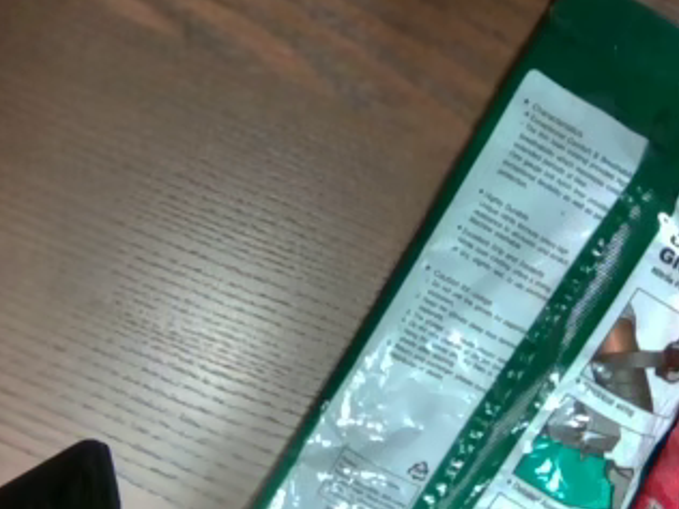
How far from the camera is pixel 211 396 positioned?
282 millimetres

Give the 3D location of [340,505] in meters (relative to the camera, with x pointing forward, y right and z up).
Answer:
(0.278, 0.001, -0.099)

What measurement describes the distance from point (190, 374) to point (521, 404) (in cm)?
12.8

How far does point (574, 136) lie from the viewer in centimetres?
24.1

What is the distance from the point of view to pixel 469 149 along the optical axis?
0.813 ft

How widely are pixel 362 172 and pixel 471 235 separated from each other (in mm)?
46

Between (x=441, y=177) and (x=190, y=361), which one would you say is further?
(x=190, y=361)

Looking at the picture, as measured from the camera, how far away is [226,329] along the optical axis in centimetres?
27.5

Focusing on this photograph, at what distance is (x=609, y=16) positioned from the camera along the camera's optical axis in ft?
0.780

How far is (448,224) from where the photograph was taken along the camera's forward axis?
0.822 feet

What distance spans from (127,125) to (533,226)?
151 millimetres

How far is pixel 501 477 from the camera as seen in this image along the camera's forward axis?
0.267 metres

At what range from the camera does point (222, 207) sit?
0.263m

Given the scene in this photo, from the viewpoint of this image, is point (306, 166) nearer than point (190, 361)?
Yes

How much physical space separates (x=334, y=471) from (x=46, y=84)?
0.587 ft

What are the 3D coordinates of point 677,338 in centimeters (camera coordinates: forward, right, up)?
(24.9, 12.5, -3.1)

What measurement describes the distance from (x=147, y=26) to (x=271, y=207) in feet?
0.252

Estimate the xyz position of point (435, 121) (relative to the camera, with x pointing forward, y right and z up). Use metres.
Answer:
(0.251, 0.035, 0.049)

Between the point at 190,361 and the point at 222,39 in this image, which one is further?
the point at 190,361

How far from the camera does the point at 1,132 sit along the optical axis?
260mm

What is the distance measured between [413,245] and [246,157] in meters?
0.070
